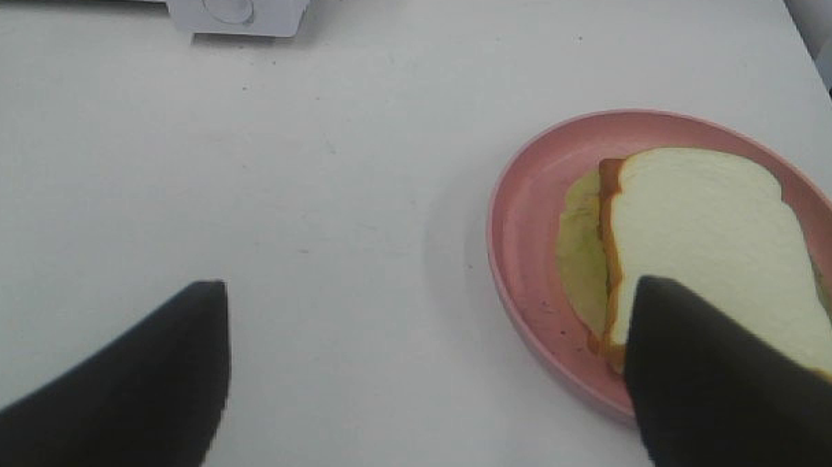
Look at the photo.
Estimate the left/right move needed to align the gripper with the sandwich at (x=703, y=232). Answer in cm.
Right 14.7 centimeters.
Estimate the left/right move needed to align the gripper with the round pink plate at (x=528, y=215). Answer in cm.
Right 6.5 centimeters.
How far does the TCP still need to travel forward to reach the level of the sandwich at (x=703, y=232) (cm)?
Roughly 21.5 centimeters.
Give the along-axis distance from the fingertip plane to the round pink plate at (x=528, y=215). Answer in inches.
Roughly 10.6 inches.
